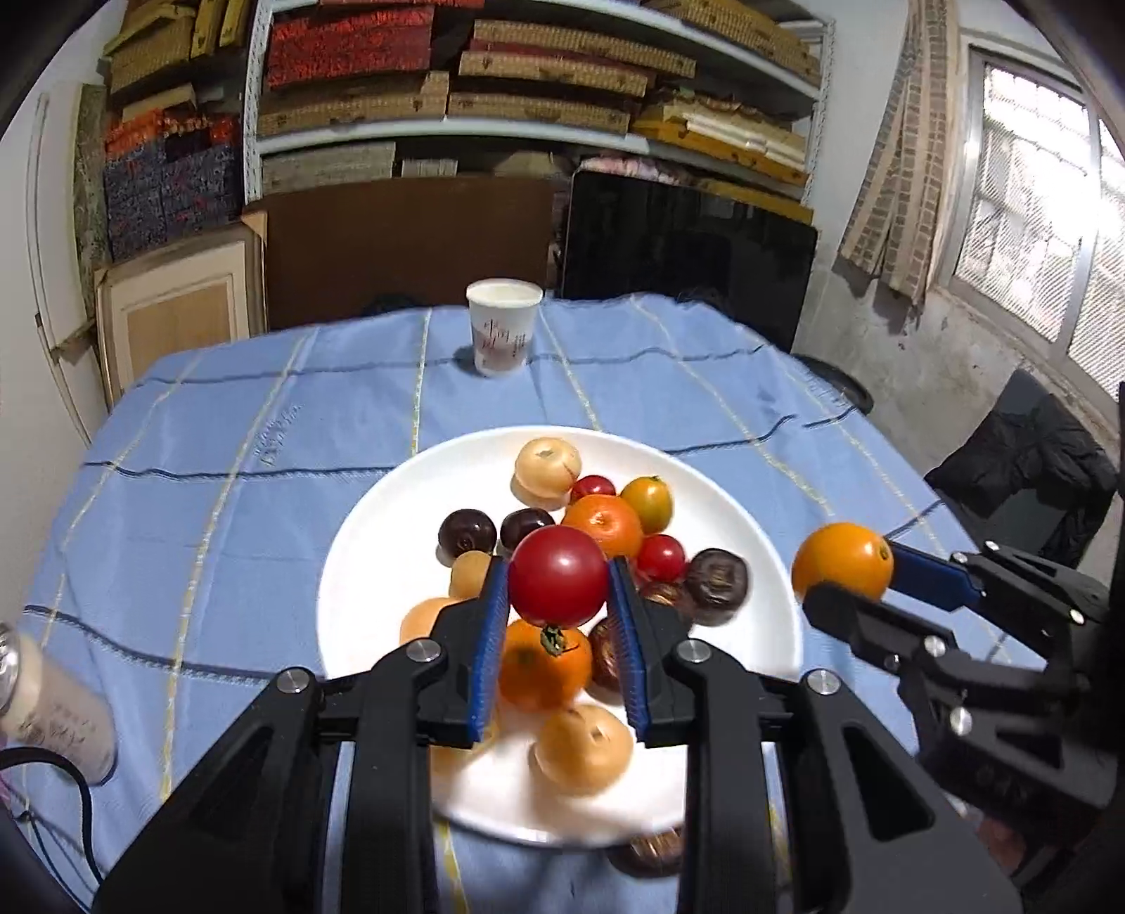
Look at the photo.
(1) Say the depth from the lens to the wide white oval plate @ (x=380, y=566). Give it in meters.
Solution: 0.218 meters.
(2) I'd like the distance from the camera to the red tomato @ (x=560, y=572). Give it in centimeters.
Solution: 10.8 centimeters.
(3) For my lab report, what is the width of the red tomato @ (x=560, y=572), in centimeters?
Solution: 2.7 centimeters.
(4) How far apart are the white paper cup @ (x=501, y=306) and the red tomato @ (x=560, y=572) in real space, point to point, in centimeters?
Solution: 31.4 centimeters.
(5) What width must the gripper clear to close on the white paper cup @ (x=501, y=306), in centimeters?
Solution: 6.0 centimeters.
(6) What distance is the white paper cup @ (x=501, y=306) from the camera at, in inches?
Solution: 14.5 inches.
